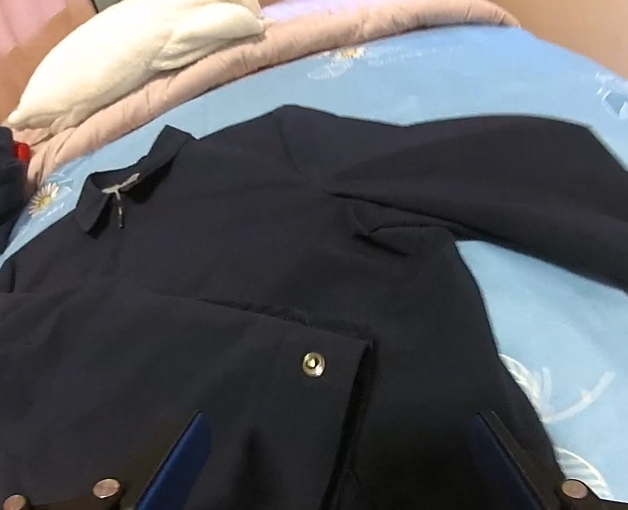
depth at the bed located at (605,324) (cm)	14.3
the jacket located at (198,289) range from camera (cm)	23.1
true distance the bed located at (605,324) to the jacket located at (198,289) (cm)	24.5
